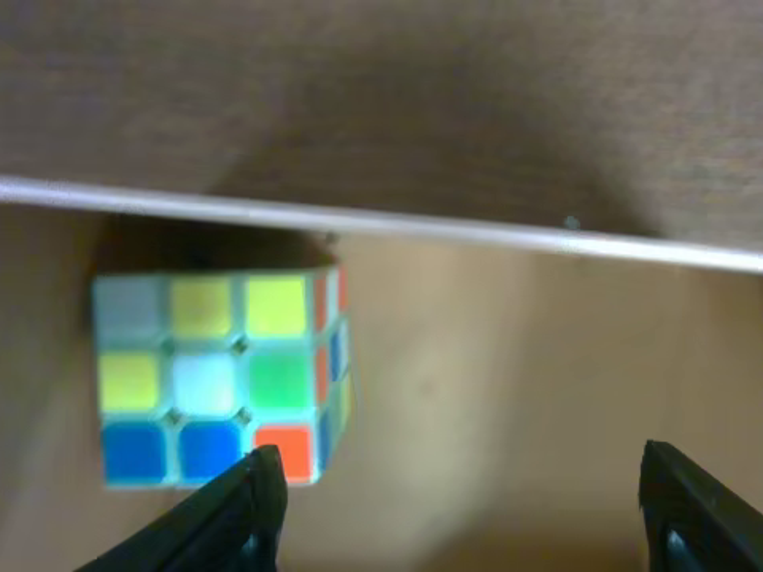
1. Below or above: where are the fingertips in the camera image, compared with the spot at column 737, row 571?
Above
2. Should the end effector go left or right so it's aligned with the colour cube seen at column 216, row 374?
Left
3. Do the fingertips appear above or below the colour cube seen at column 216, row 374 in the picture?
Below
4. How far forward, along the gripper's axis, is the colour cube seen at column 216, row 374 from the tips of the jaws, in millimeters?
53 millimetres
